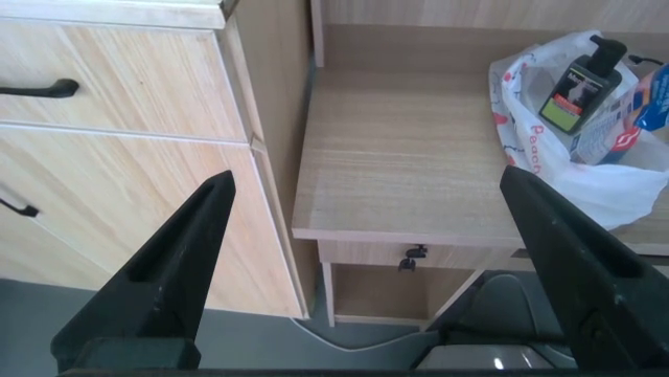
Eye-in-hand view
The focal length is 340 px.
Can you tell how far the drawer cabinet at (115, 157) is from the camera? 42.9cm
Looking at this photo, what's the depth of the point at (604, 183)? 38.6cm
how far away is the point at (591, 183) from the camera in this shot 38.9cm
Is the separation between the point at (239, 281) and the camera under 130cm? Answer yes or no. yes
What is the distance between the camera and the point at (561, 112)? 52.7cm
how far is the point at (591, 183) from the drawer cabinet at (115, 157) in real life 56.0cm
